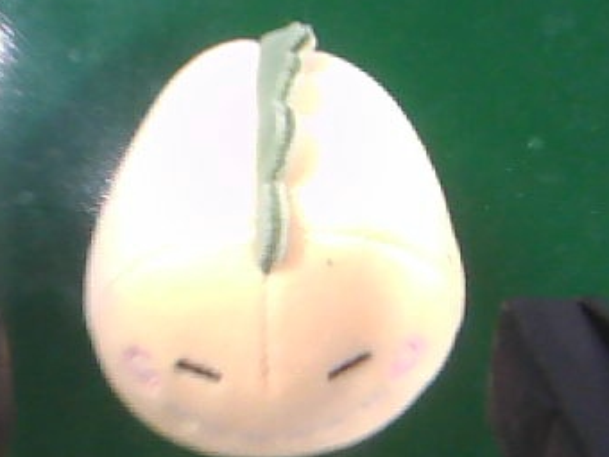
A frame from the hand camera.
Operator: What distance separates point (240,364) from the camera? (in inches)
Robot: 6.6 in.
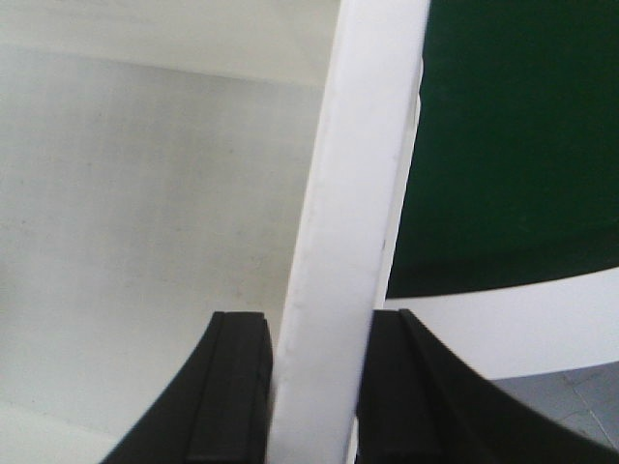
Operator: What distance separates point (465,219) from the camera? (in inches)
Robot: 15.1 in.
